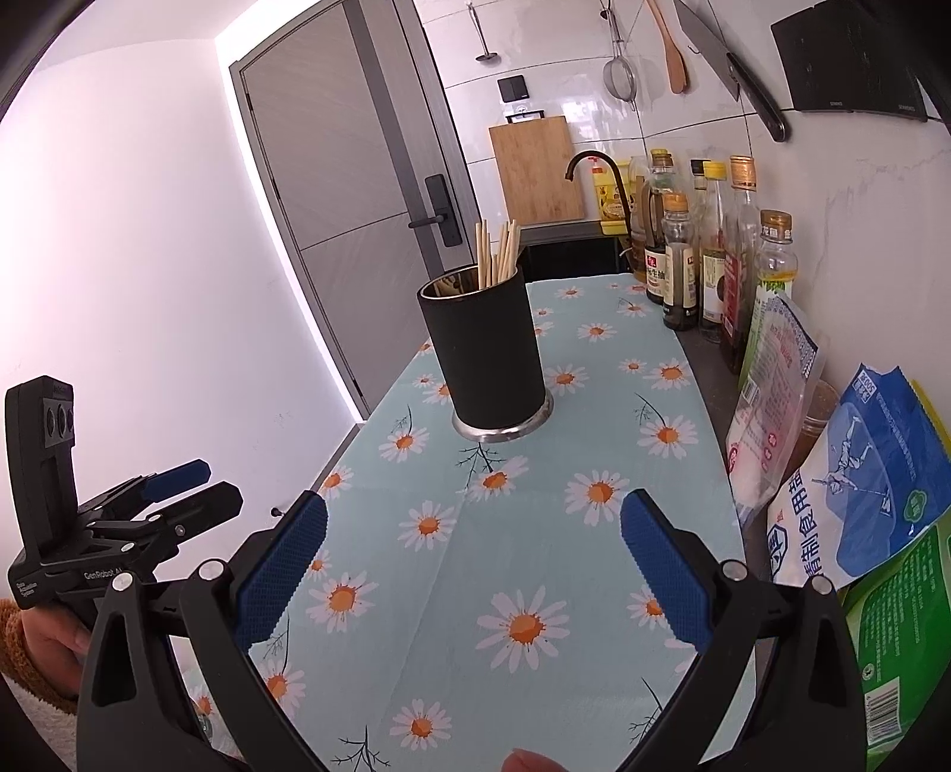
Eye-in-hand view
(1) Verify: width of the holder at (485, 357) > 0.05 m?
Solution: yes
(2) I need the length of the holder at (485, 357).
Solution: 0.195 m
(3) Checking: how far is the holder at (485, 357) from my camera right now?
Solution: 0.342 m
